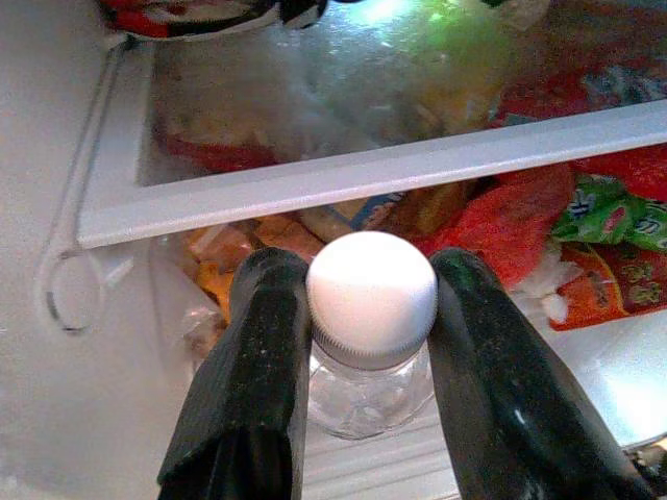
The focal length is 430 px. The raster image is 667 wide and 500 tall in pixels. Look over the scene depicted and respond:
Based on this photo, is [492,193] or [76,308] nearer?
[76,308]

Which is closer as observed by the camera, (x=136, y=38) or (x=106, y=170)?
(x=106, y=170)

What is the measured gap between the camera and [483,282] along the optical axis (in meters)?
0.079

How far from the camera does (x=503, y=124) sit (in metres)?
0.387

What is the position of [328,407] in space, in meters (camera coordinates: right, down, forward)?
(-0.002, 0.041, 0.109)

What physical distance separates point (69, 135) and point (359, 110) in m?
0.251

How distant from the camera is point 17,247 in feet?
0.570

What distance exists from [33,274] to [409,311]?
17.6 cm

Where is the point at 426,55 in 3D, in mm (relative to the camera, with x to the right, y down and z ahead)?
(84, -179, 391)

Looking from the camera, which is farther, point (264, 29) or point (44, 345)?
point (264, 29)

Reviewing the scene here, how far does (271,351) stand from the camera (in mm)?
63

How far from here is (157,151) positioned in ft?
0.923

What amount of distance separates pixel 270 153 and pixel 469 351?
1.184 ft

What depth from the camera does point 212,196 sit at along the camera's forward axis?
0.772 feet

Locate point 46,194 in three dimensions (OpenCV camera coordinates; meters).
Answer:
(-0.135, -0.025, 0.195)

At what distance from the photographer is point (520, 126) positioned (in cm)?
27.3

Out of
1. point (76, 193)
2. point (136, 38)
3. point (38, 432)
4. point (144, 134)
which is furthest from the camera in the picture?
point (136, 38)

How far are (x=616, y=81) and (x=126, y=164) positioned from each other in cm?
41.7

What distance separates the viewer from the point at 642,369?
57.9cm

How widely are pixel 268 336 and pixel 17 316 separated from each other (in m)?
0.160

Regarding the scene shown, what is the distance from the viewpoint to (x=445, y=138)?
0.873ft

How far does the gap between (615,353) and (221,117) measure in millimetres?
628

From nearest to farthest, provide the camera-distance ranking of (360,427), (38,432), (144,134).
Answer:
(360,427) → (38,432) → (144,134)
